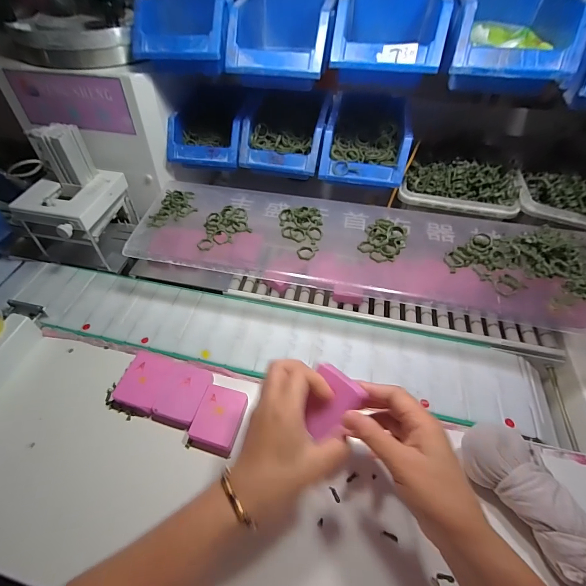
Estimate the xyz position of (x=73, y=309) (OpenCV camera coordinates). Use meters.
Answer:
(-0.342, 0.026, 0.468)

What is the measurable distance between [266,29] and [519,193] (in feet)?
1.472

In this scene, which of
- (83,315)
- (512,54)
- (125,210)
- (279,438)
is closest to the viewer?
(279,438)

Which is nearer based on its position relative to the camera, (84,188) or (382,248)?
(382,248)

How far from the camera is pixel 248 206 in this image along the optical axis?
0.499 meters

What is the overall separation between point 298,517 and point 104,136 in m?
0.597

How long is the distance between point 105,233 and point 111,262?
0.092 m

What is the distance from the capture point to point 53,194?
1.626 feet

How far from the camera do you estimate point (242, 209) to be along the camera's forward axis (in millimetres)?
485

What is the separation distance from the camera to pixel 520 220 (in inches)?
19.82

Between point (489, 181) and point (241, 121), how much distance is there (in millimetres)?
376

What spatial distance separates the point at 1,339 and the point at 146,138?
360mm

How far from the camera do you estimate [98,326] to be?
1.486 ft

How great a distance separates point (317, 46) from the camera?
410 millimetres

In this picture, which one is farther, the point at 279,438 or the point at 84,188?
the point at 84,188

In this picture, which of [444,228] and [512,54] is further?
[444,228]

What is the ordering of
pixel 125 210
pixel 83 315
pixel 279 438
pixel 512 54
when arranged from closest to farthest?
pixel 279 438 → pixel 512 54 → pixel 83 315 → pixel 125 210

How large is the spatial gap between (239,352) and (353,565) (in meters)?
0.259

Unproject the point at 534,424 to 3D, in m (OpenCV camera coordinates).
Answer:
(0.282, 0.157, 0.410)

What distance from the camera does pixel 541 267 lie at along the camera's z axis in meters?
0.424

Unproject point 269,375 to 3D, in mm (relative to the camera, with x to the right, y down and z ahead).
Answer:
(-26, 82, 317)

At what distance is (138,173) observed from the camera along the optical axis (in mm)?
546

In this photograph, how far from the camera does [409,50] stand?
0.395 meters
